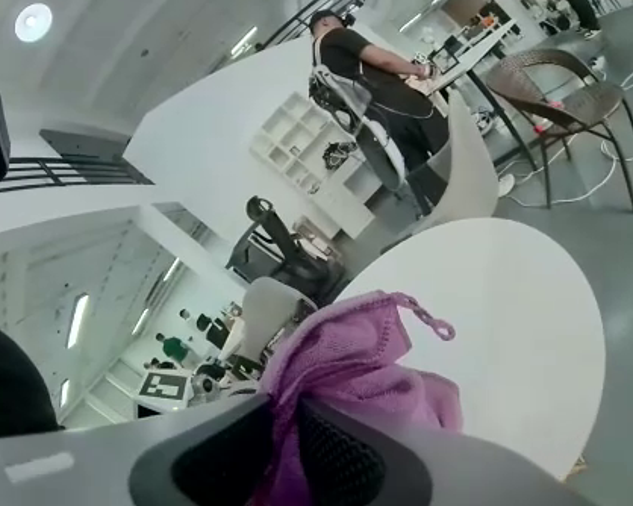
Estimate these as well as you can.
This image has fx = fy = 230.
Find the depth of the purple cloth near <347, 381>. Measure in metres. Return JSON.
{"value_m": 0.09}
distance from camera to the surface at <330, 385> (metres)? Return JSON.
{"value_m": 0.08}
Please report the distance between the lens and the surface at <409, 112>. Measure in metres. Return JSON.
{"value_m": 1.27}
